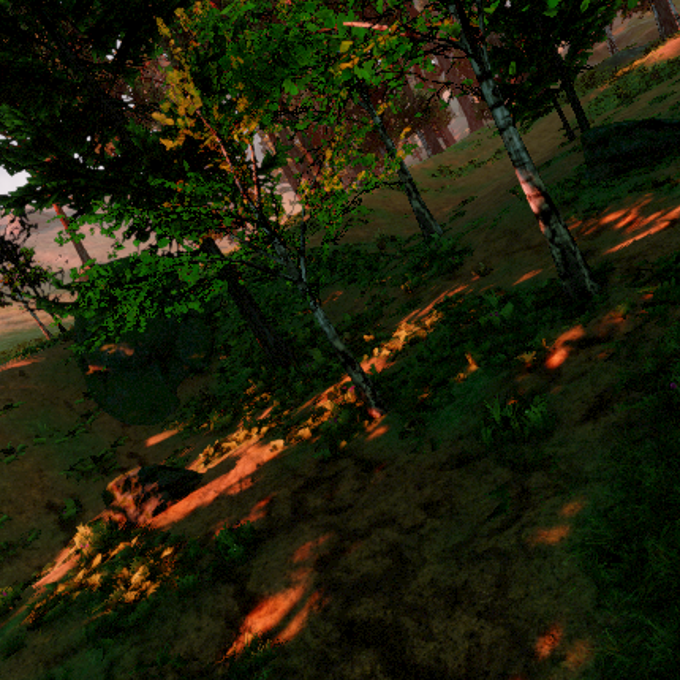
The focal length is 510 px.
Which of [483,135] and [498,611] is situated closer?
[498,611]

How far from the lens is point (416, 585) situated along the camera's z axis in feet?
13.9

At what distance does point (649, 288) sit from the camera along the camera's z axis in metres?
5.98

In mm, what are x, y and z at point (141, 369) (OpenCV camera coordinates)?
(-6064, 907, 15387)

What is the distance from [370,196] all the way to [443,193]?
12.8ft

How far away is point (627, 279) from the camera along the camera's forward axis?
22.3 ft

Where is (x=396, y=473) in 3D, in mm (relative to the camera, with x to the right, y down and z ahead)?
(651, 1559, 5874)

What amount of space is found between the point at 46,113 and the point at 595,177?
13.4 metres

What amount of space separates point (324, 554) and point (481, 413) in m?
2.40

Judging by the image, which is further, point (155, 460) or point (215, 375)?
point (215, 375)

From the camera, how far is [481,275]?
1062 centimetres

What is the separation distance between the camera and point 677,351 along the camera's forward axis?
4.91m

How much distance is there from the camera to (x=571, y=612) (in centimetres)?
322

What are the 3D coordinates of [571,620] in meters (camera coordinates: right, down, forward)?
(1.45, 1.76, 3.17)

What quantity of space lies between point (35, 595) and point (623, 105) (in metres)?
27.5

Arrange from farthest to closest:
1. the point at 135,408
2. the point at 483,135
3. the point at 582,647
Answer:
the point at 483,135 > the point at 135,408 > the point at 582,647

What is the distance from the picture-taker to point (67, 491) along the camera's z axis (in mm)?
12437

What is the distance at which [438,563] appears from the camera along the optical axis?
14.2ft

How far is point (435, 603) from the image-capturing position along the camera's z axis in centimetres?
397

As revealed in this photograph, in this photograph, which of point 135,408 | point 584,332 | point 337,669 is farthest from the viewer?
point 135,408

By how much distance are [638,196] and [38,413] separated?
50.1 ft

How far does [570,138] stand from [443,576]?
22987 millimetres
